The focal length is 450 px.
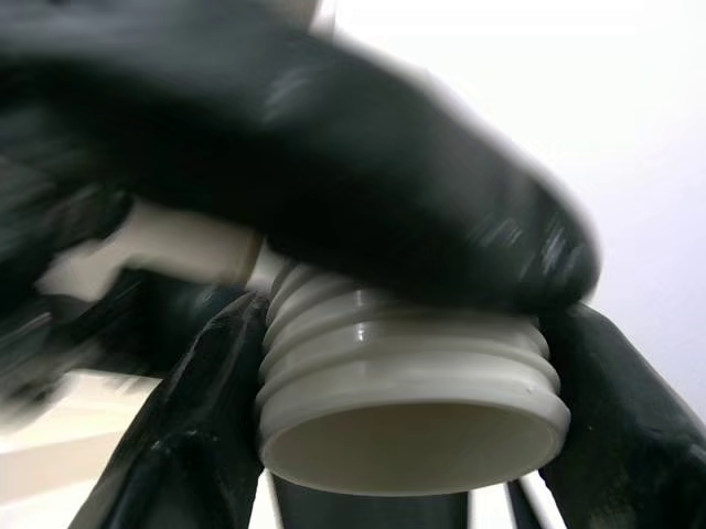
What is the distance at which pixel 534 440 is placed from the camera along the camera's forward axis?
0.067 m

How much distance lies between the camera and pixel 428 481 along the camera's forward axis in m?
0.080

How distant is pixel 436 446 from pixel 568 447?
20 mm

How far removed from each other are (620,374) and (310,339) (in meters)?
0.044

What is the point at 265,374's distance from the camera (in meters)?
0.070

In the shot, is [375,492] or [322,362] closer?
[322,362]

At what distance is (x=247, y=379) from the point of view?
0.068 meters

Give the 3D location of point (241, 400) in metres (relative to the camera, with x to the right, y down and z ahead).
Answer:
(-0.016, 0.021, 0.065)

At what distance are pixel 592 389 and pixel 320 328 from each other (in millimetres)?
40

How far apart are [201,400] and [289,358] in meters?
0.013

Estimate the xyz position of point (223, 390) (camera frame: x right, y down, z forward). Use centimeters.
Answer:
(-1.8, 1.8, 6.2)

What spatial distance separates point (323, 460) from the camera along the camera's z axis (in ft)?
0.244

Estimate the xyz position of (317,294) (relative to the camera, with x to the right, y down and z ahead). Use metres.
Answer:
(-0.005, 0.005, 0.067)

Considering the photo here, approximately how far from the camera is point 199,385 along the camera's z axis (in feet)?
0.206

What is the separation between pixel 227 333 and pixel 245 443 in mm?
17

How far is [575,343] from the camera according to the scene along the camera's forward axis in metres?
0.068

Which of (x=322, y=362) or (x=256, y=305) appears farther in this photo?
(x=256, y=305)

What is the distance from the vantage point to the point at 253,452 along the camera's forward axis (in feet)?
0.220

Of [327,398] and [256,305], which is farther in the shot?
[256,305]

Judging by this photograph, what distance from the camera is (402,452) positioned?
7.6 cm
